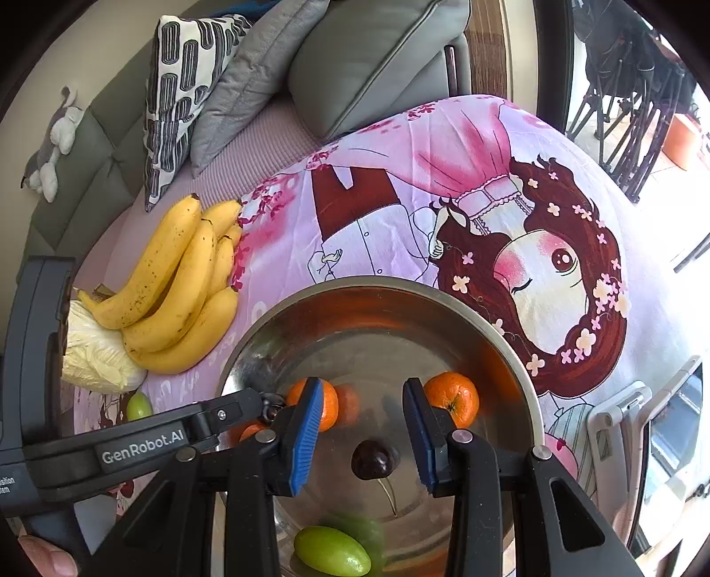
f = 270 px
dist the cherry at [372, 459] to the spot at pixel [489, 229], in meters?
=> 0.186 m
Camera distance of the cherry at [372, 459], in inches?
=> 6.0 in
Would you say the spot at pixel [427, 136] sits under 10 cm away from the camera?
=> no
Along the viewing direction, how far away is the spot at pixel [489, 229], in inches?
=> 7.5 in
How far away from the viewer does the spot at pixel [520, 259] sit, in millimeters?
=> 172 mm
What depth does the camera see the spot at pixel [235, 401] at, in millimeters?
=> 153 mm
